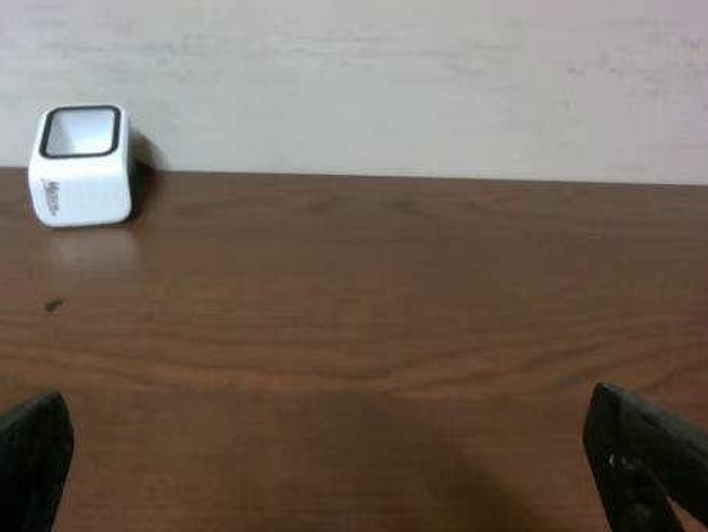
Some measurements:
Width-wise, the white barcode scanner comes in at 9.0 centimeters.
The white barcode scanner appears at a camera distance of 47.6 centimeters.
